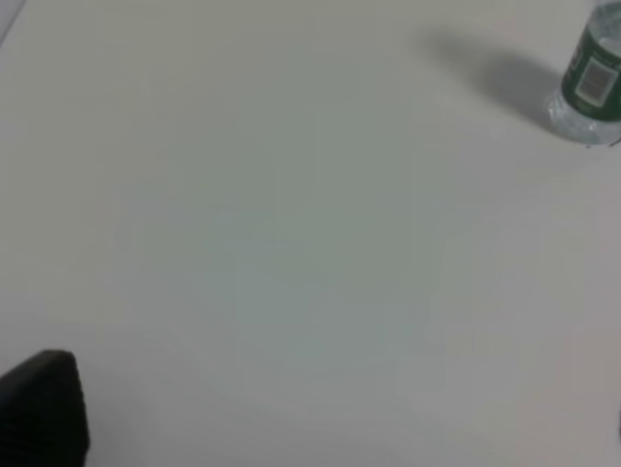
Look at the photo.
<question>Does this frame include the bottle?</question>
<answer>yep</answer>
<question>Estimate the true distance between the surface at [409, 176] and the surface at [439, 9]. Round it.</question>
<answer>about 21cm</answer>
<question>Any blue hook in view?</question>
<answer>nope</answer>
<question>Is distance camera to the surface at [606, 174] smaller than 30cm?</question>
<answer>nope</answer>
